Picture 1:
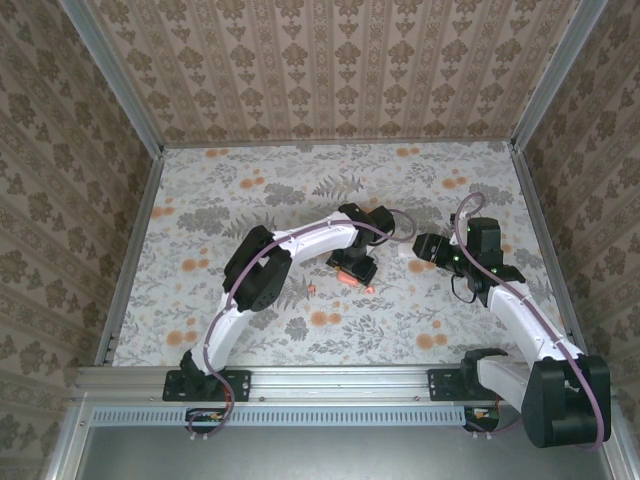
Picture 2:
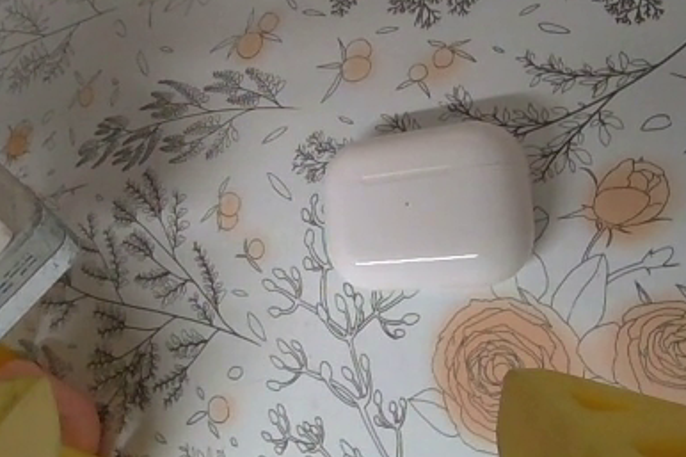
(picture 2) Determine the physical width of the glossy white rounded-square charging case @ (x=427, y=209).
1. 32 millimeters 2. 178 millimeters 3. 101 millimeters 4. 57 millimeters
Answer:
4
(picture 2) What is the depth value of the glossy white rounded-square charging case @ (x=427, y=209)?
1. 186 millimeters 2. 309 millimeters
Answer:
1
